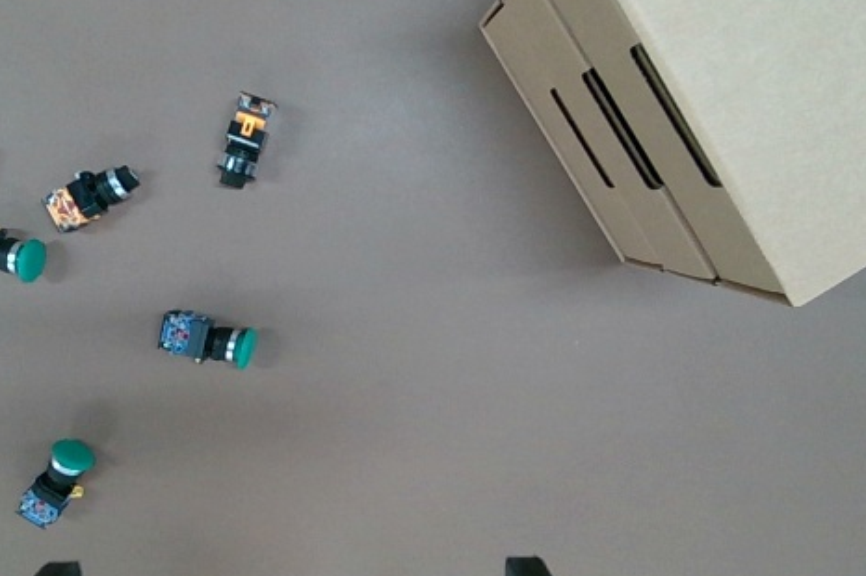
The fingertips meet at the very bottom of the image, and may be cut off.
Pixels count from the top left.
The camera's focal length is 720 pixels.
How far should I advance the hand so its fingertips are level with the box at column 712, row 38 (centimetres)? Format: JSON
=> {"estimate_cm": 21.9}
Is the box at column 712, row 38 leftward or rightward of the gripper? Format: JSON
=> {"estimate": "right"}
